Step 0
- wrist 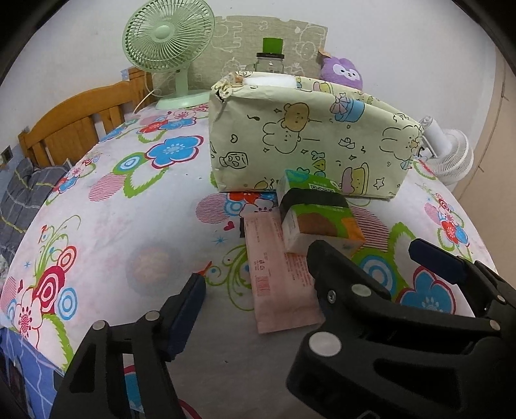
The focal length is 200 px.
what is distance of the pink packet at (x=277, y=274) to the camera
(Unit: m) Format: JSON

{"value_m": 0.119}

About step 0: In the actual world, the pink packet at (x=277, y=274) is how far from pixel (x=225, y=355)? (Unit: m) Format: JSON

{"value_m": 0.058}

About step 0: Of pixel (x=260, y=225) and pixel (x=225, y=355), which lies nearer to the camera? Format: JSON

{"value": "pixel (x=225, y=355)"}

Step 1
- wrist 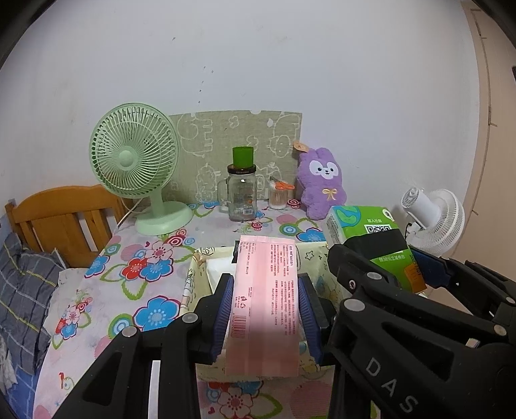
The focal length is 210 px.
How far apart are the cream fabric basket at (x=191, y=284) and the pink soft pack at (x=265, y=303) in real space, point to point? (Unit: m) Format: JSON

{"value_m": 0.136}

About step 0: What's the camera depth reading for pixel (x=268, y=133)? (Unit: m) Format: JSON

{"value_m": 0.133}

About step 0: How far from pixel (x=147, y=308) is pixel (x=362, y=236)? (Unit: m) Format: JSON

{"value_m": 0.151}

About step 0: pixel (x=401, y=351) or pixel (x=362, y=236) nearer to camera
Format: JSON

{"value": "pixel (x=401, y=351)"}

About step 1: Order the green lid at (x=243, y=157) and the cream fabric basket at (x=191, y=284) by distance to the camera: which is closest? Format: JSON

{"value": "cream fabric basket"}

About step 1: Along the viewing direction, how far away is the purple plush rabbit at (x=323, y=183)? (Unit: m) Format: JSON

{"value_m": 0.536}

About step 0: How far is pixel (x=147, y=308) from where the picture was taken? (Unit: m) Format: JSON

{"value_m": 0.105}

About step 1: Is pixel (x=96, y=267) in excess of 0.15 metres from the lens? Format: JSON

{"value": true}

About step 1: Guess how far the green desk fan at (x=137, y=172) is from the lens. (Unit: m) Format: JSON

{"value_m": 0.364}

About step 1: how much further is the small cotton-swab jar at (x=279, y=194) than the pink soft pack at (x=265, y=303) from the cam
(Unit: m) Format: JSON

{"value_m": 0.473}

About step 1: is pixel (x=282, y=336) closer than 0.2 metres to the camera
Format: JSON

{"value": true}

